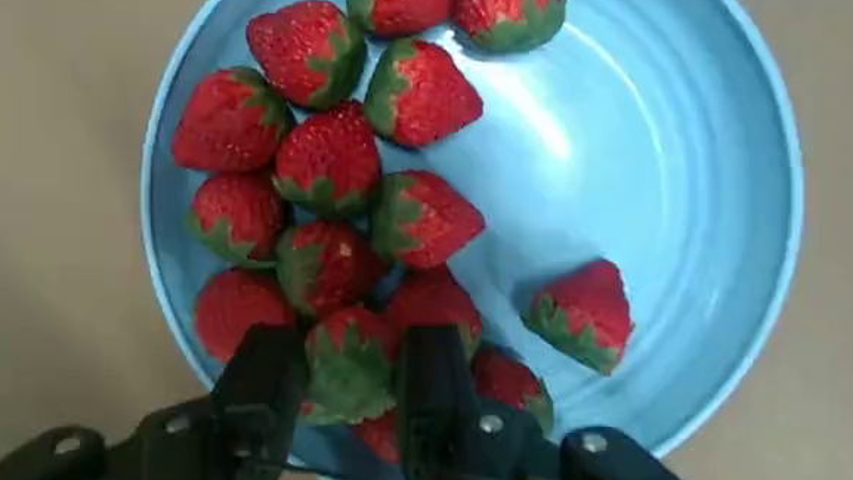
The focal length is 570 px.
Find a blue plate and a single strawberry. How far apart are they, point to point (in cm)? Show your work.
Blue plate: pixel (654, 152), depth ≈ 18.5 cm
Single strawberry: pixel (583, 316), depth ≈ 16.9 cm
Difference across the image ≈ 5.7 cm
Depth difference = 18.5 - 16.9 = 1.6 cm
Total distance = sqrt(difference across the image^2 + depth difference^2) = sqrt(5.7^2 + 1.6^2) = 5.9 cm
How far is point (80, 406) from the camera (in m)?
0.220
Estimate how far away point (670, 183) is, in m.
0.186
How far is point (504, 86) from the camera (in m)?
0.185
